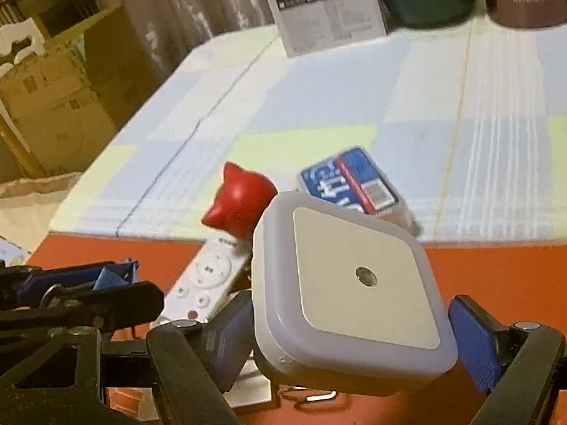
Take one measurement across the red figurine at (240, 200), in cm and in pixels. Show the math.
Real span ≈ 4.3 cm
Opposite edges: (227, 232), (253, 171)
Apparent span = √((253 − 227)² + (232 − 171)²) = 66 px
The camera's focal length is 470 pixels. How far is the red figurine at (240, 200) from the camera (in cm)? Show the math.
Distance from the camera = focal length × real span ÷ apparent span = 470 × 4.3 ÷ 66 = 30.6 cm
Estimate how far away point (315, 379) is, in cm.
10.9
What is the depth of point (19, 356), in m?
0.11
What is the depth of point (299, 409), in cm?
23.2
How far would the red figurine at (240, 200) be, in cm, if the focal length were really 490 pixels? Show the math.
Distance from the camera = focal length × real span ÷ apparent span = 490 × 4.3 ÷ 66 = 31.9 cm
